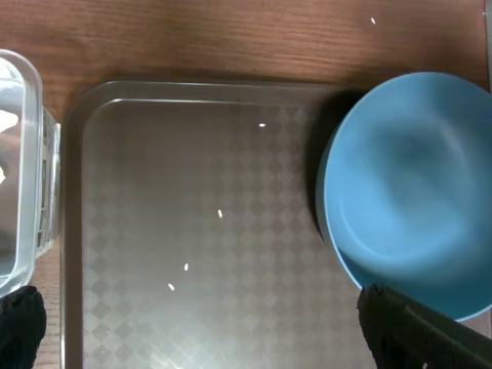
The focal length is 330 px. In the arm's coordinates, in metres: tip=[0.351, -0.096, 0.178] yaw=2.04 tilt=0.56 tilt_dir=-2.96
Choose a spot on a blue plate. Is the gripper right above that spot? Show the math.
Blue plate: pixel (420, 177)
Spot straight below the gripper: (157, 242)
Offset right in the picture ~ 0.249 m
Offset up in the picture ~ 0.061 m
Picture right, in the arm's axes = (cos(yaw), sin(yaw)) = (cos(2.04), sin(2.04)) = (-0.452, 0.892)
Picture up, in the arm's axes = (-sin(yaw), cos(yaw)) = (-0.892, -0.452)
Move = offset right * picture right + offset up * picture up = 0.249 * (-0.452, 0.892) + 0.061 * (-0.892, -0.452) = (-0.167, 0.195) m
New position = tip + move = (0.351, -0.096) + (-0.167, 0.195) = (0.184, 0.099) m
Distance to move = sqrt((-0.167)**2 + 0.195**2) = 0.257 m
Lined up (within 0.02 m)? 0.257 >= 0.02, so no
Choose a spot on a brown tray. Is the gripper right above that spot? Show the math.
Brown tray: pixel (191, 159)
Spot straight below the gripper: (157, 242)
Offset right in the picture ~ 0.027 m
Offset up in the picture ~ 0.071 m
Picture right, in the arm's axes = (cos(yaw), sin(yaw)) = (cos(2.04), sin(2.04)) = (-0.452, 0.892)
Picture up, in the arm's axes = (-sin(yaw), cos(yaw)) = (-0.892, -0.452)
Move = offset right * picture right + offset up * picture up = 0.027 * (-0.452, 0.892) + 0.071 * (-0.892, -0.452) = (-0.076, -0.008) m
New position = tip + move = (0.351, -0.096) + (-0.076, -0.008) = (0.275, -0.104) m
Distance to move = sqrt((-0.076)**2 + (-0.008)**2) = 0.076 m
Lined up (within 0.02 m)? 0.076 >= 0.02, so no
